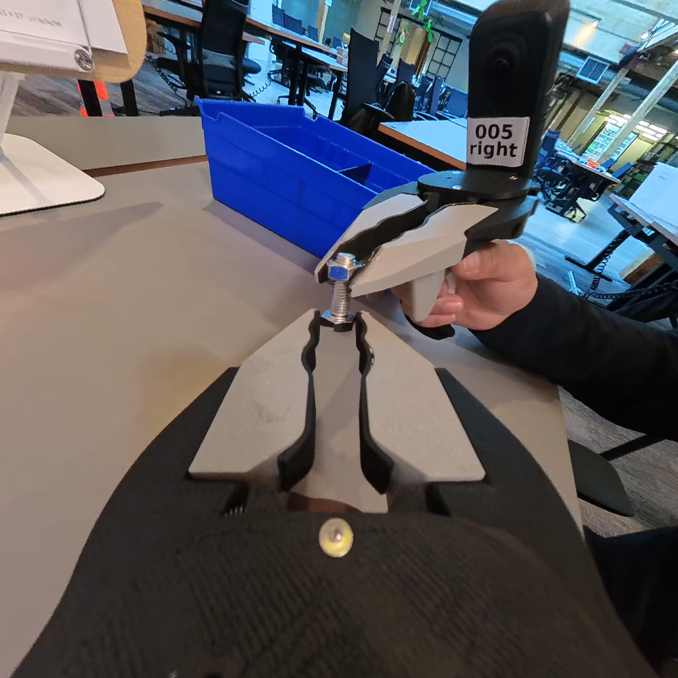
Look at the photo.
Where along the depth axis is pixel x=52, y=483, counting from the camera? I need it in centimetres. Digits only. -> 14.2
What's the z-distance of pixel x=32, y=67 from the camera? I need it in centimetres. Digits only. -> 20.8
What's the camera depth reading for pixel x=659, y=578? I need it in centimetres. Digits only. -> 25.5
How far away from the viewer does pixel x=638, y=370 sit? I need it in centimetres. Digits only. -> 27.2
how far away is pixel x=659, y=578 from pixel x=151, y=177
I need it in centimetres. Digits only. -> 69.1
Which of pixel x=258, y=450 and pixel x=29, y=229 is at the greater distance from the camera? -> pixel x=29, y=229
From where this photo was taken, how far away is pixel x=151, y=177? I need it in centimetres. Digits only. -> 37.1
